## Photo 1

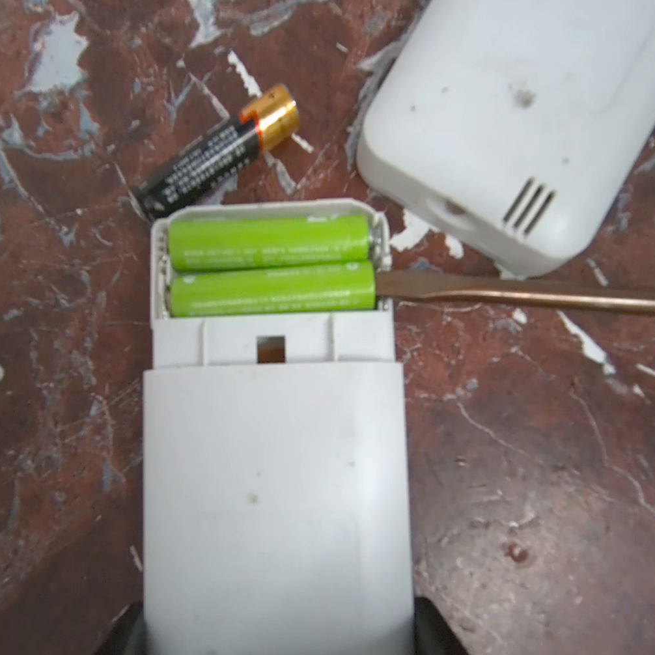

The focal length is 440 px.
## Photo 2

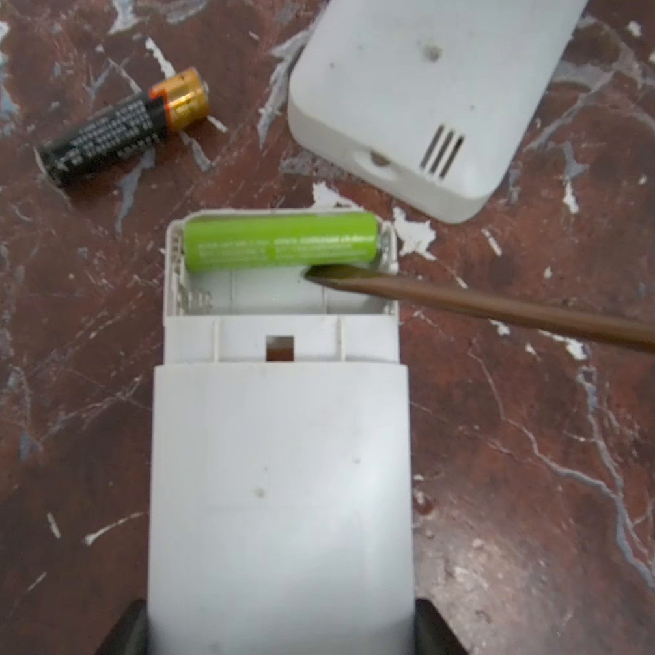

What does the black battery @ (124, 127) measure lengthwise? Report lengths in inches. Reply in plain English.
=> The longest measurement of the black battery @ (124, 127) is around 1.7 inches.
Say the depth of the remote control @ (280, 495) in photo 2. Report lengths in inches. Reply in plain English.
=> From where the picture was taken, the remote control @ (280, 495) in photo 2 is about 3.3 inches away.
